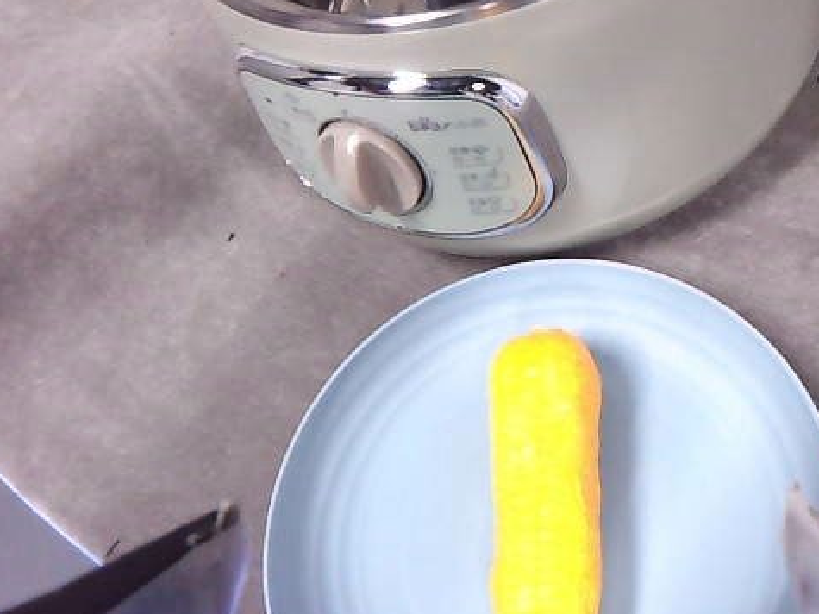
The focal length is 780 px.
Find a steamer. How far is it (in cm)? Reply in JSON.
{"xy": [645, 119], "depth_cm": 26.2}
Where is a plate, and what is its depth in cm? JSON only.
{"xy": [369, 533], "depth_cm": 29.8}
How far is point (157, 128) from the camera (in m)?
0.444
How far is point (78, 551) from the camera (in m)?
0.332
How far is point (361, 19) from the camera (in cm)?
23.5
